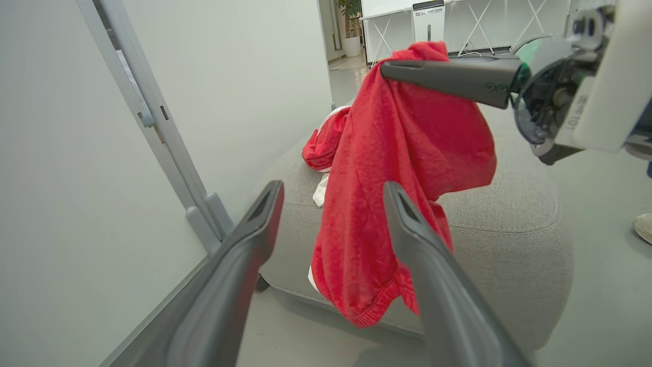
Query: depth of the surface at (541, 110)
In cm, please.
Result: From the viewpoint of this photo, the surface at (541, 110) is 11.9cm away.
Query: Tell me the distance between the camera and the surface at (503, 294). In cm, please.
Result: The surface at (503, 294) has a depth from the camera of 30.5cm.
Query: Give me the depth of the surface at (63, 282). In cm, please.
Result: The camera depth at the surface at (63, 282) is 41.6cm.
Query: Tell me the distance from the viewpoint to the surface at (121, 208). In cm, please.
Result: Looking through the camera, the surface at (121, 208) is about 50.0cm away.
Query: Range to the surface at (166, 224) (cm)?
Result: The camera depth at the surface at (166, 224) is 58.9cm.
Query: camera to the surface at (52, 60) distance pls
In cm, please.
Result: The estimated depth of the surface at (52, 60) from the camera is 38.6cm.
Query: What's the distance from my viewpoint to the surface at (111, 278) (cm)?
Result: Seen from the camera, the surface at (111, 278) lies at a depth of 48.6cm.
